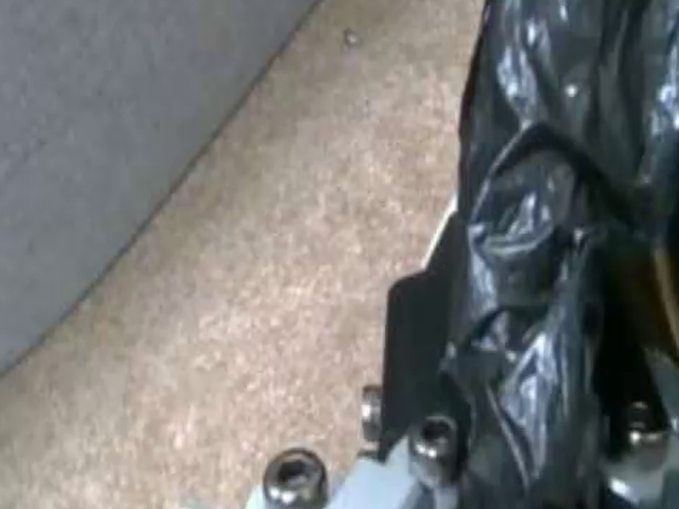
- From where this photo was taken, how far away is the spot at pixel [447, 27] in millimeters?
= 483
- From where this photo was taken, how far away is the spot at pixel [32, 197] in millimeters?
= 418
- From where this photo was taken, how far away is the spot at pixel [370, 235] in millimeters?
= 426
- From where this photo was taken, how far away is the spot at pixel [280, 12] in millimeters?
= 484
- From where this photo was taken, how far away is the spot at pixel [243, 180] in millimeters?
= 465
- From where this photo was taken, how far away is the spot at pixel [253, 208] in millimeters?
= 455
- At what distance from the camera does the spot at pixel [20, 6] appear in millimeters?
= 368
